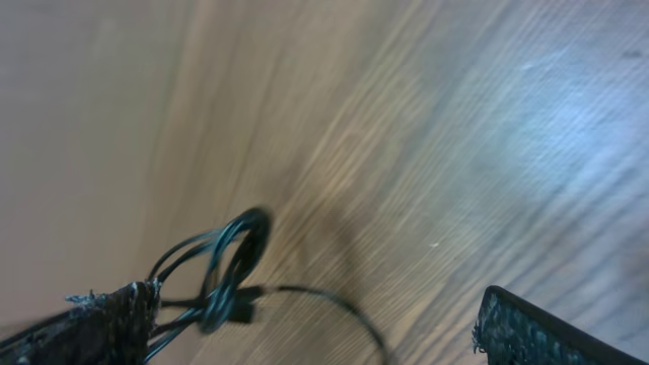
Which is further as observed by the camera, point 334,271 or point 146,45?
point 146,45

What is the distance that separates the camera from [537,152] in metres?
0.190

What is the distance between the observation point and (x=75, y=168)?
61.9 centimetres

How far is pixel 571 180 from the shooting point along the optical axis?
0.179 m

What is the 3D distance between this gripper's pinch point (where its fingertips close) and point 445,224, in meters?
0.162

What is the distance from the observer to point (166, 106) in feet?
2.028

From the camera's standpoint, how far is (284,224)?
363 mm

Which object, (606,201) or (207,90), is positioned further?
(207,90)

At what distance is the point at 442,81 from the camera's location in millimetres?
230

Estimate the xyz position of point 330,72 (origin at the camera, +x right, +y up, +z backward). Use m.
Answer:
(0.008, 0.102, -0.308)

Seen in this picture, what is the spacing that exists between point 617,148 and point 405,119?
0.126 metres

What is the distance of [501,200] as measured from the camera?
20.5 cm

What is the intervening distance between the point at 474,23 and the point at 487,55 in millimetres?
24

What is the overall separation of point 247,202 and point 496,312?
358 millimetres

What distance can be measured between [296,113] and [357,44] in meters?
0.096

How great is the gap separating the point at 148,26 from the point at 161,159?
0.242m

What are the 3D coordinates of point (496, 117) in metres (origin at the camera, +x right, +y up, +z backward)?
(0.110, 0.040, -0.206)

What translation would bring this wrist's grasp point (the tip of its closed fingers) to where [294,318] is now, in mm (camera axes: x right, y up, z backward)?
(-29, -115, -261)

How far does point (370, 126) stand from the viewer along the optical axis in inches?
10.85

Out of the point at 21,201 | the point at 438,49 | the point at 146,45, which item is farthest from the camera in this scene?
the point at 21,201

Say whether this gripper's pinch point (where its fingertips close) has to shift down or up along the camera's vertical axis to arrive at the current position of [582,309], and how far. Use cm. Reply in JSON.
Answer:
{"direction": "down", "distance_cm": 3.5}

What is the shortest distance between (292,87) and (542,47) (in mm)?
226

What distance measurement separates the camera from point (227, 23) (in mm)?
444

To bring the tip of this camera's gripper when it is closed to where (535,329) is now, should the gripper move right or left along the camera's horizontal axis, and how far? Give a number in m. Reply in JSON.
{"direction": "right", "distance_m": 0.047}

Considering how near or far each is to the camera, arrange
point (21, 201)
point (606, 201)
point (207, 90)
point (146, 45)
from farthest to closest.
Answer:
point (21, 201) > point (146, 45) > point (207, 90) > point (606, 201)

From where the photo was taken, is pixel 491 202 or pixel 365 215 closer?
pixel 491 202

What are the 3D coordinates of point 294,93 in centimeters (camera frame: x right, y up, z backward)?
(-2.9, 9.2, -34.6)
